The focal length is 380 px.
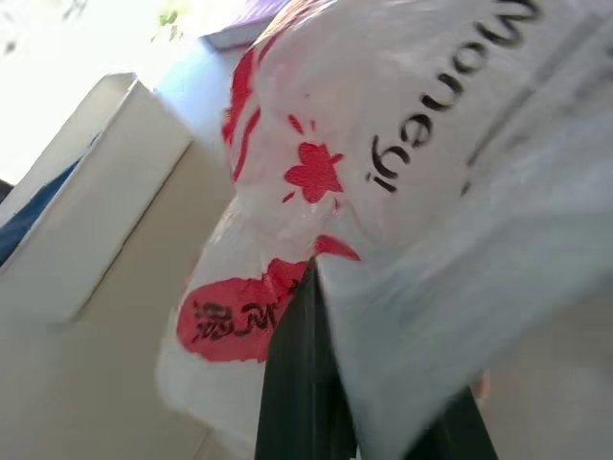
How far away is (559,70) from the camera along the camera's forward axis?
75 mm

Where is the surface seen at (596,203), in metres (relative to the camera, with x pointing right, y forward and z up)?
(0.055, 0.070, 0.006)

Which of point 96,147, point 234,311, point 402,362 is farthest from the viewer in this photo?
point 96,147

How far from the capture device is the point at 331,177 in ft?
0.339

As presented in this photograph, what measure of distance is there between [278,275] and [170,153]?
0.387m

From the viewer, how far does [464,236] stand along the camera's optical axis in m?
0.074

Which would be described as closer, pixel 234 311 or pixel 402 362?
pixel 402 362

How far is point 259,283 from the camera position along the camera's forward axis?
0.383ft

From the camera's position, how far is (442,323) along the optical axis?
67 mm

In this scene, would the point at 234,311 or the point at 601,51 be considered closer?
the point at 601,51

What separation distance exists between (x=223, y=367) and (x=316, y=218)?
0.196 ft

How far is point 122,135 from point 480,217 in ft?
1.350

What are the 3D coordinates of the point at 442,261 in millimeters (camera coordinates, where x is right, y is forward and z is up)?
(27, 74, -6)

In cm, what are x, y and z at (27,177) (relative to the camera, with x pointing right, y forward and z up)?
(-32.1, 42.9, 6.4)

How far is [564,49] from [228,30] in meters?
0.534

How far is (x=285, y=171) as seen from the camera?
11.9 cm

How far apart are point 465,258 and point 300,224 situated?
5.1 cm

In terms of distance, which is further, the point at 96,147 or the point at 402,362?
the point at 96,147

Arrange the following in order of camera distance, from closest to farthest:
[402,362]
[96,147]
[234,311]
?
[402,362], [234,311], [96,147]

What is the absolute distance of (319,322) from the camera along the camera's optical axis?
66mm

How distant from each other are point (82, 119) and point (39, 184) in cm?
9.4

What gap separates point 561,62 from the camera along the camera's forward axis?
2.95 inches

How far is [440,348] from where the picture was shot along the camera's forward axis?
64 millimetres
